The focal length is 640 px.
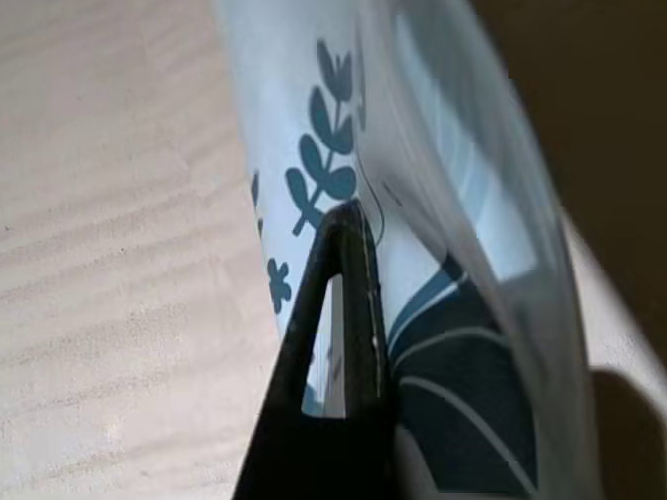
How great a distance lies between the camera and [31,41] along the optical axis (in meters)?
0.207

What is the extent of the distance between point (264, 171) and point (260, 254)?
0.83 inches

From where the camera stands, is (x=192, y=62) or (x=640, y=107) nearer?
(x=640, y=107)

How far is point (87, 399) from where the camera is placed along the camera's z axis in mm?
162

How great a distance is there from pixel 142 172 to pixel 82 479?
0.270ft

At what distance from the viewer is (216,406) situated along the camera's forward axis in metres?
0.155

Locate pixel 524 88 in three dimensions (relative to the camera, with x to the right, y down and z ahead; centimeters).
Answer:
(5.0, -4.2, 16.9)

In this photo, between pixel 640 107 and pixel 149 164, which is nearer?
pixel 640 107

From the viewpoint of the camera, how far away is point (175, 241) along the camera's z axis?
0.172 metres

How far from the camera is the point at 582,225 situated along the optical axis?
154mm

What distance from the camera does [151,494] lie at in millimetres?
151

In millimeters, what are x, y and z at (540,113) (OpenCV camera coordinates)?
(53, -35, 166)

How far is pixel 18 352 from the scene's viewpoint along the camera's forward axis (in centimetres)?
17.1

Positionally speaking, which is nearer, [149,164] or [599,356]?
[599,356]

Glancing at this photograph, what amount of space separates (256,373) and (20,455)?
65 millimetres

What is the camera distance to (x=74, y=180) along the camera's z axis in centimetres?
18.5

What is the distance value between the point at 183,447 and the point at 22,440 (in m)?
0.045
